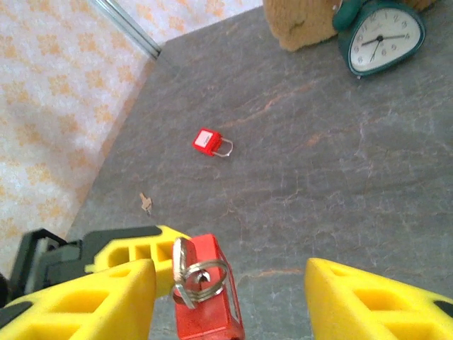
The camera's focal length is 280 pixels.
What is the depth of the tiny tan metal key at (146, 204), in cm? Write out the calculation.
Physical span: about 3.7 cm
Edge pixels: (145, 195), (148, 214)
Apparent span = sqrt((148 - 145)^2 + (214 - 195)^2) = 19 px
Distance = focal length * physical span / apparent span = 280 * 3.7 / 19 = 54.5 cm
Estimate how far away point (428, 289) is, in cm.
23.6
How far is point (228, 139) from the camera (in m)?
0.468
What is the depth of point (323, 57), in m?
0.426
